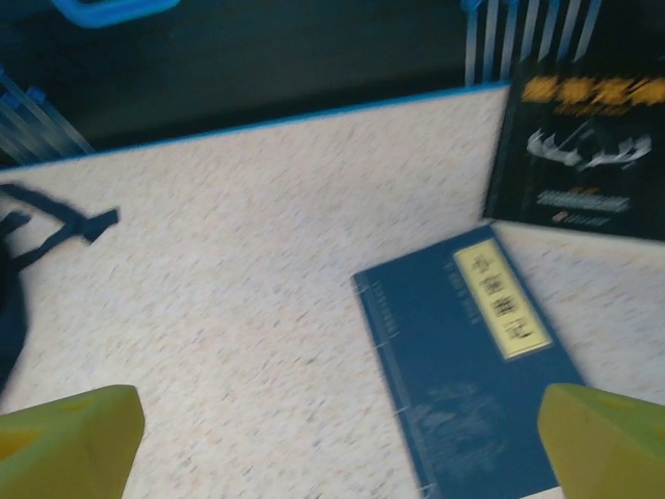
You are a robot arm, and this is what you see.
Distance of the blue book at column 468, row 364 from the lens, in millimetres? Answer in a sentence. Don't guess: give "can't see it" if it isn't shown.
The blue book at column 468, row 364 appears at a camera distance of 287 mm.
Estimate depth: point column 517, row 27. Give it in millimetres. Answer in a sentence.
The distance from the camera to point column 517, row 27 comes out to 404 mm.
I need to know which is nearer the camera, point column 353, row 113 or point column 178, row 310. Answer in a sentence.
Comparing point column 353, row 113 with point column 178, row 310, the nearer to the camera is point column 178, row 310.
